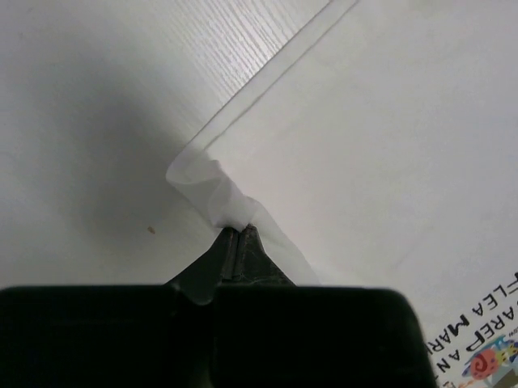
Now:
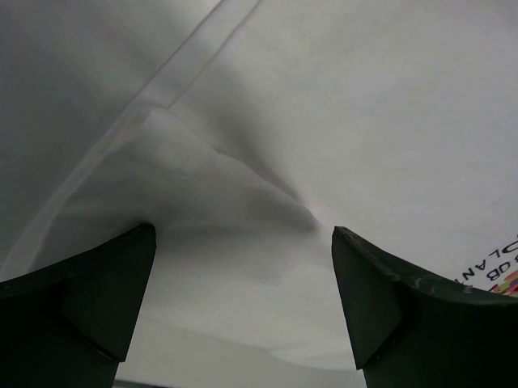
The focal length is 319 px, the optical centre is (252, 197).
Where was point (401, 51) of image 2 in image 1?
[245, 210]
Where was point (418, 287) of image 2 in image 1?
on the gripper
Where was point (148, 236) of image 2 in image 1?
on the gripper
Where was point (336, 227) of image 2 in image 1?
on the gripper
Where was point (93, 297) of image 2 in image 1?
on the gripper
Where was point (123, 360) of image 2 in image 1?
on the gripper
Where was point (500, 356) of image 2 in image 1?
on the gripper
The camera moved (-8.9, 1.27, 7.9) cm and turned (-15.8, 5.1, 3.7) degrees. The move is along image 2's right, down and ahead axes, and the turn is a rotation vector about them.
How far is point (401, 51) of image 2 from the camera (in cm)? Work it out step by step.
Match in image 1: (245, 210)
Lens distortion: small
Without the rotation = (245, 210) rotated by (15.8, -5.1, -3.7) degrees = (214, 122)
Shift in x = 214 − 401 = -187 px
Pixels from centre = 214 − 252 = -38 px
Depth = (focal length × move right − pixels from centre × move ahead) / shift = (319 × (-8.9) − (-38) × 7.9) / (-187) = (-2839.1 − (-300.2)) / (-187) = -2538.9 / (-187) = 13.6 cm
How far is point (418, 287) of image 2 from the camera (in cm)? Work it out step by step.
Match in image 1: it moves with the camera, so can't triangulate
Depth ≈ 7.6 cm
